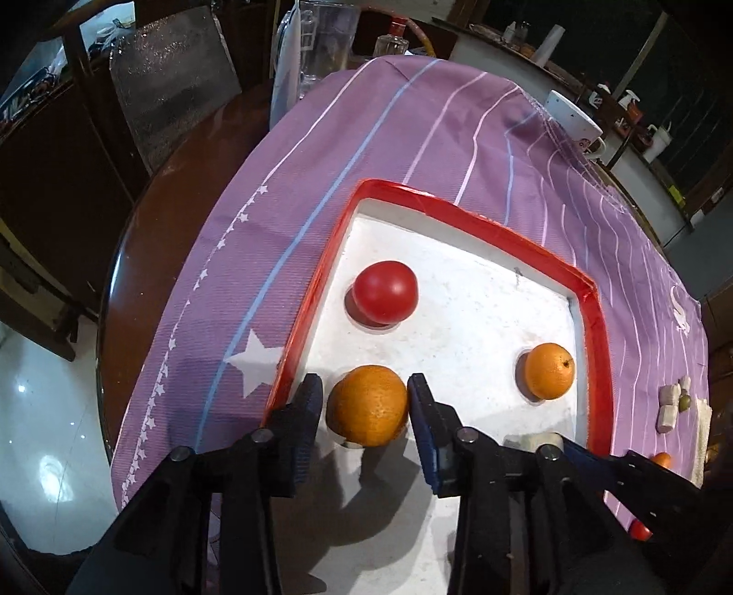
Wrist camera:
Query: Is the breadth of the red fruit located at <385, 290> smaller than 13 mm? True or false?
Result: False
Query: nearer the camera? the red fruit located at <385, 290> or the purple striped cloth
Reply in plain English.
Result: The red fruit is closer.
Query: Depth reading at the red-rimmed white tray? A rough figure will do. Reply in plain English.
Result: The depth is 105 mm.
